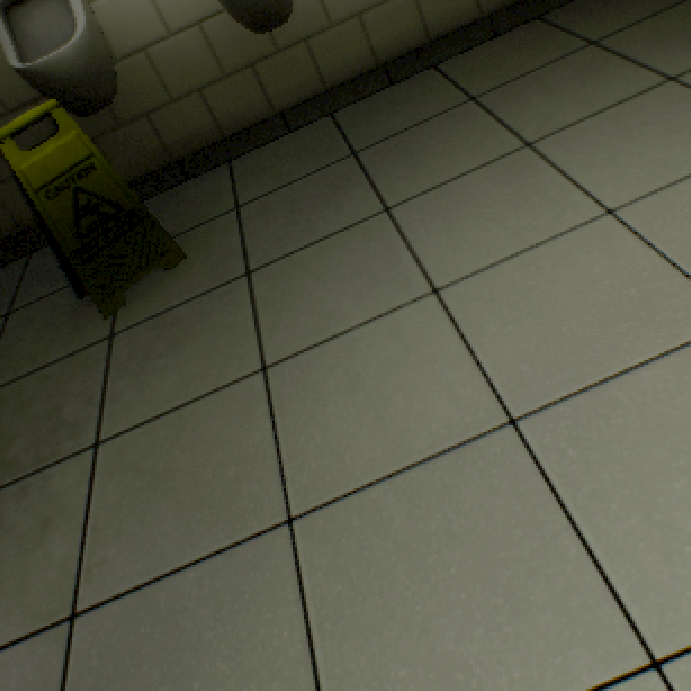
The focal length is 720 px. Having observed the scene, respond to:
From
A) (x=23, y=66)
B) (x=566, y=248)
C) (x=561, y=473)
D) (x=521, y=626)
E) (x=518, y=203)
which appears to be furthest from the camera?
(x=23, y=66)

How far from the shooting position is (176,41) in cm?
277

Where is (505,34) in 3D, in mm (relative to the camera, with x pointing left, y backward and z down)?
(-701, -3000, -1368)

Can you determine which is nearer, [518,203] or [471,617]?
[471,617]

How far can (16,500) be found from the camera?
1.95m

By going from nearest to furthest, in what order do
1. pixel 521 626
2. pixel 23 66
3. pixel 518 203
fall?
pixel 521 626 < pixel 518 203 < pixel 23 66

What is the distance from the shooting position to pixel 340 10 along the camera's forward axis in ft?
9.28

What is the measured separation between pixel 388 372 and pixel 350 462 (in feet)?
0.84

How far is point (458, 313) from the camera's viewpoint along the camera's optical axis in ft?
5.99

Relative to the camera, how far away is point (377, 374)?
1.78 m

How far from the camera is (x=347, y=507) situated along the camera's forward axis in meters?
1.54

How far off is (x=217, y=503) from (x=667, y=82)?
1.86m

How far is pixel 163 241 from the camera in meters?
2.53

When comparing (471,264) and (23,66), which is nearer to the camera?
(471,264)

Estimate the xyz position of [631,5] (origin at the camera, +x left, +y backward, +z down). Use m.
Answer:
(-1.15, -2.74, -1.37)

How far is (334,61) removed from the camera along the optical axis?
296 cm

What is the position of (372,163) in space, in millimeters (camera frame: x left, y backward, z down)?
(-97, -2586, -682)

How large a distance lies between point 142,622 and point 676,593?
978mm

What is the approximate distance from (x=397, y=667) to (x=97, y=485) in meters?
0.94

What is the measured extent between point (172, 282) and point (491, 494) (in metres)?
1.47

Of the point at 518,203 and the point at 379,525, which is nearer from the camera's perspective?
the point at 379,525

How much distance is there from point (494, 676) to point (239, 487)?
689 millimetres

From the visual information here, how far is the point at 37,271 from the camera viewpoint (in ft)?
9.90
